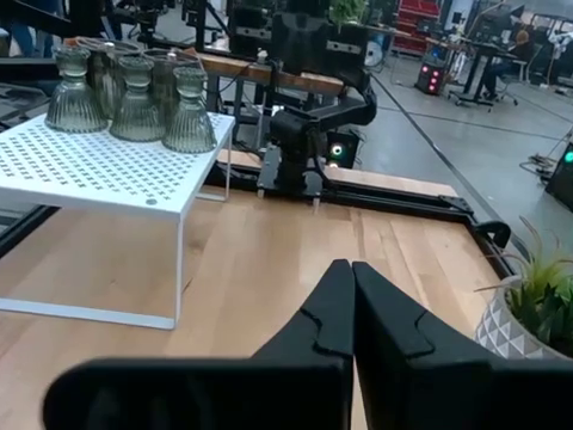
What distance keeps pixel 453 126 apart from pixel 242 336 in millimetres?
4976

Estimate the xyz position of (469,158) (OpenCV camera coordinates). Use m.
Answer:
(1.873, -0.579, 3.804)

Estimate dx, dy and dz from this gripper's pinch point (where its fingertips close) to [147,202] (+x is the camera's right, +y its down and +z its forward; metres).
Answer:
(-0.148, -0.030, 0.265)

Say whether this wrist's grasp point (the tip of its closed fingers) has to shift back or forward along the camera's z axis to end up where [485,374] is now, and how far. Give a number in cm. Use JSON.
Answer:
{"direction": "back", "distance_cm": 7.1}

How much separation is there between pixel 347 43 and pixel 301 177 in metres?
0.277

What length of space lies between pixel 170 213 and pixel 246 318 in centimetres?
17.4

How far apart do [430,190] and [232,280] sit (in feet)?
1.768

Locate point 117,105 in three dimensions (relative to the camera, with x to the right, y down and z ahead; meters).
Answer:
(-0.209, -0.136, 0.498)

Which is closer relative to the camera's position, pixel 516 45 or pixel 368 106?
pixel 368 106

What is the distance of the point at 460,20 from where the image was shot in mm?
5096

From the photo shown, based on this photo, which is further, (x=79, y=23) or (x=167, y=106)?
(x=79, y=23)

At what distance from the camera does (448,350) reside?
0.059m

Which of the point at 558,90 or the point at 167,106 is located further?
the point at 558,90

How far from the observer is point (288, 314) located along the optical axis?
0.482 m

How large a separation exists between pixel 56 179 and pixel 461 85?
20.544 feet

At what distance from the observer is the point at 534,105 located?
5.292 meters

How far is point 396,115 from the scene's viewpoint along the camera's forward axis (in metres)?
4.754

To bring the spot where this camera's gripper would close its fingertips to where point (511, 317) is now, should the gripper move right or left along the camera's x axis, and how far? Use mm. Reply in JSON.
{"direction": "right", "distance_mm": 189}

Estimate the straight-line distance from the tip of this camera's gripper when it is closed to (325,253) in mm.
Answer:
503

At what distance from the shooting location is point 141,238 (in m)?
0.579

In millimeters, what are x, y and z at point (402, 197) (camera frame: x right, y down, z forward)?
(244, -36, 791)

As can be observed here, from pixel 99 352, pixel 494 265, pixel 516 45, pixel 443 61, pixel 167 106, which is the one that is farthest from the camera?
pixel 443 61

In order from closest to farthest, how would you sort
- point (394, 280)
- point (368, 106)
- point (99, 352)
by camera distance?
point (99, 352) → point (394, 280) → point (368, 106)

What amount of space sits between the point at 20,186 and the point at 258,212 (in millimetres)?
377

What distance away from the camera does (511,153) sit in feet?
13.556

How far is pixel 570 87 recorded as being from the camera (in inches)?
189.69

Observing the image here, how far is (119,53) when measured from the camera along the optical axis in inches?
19.55
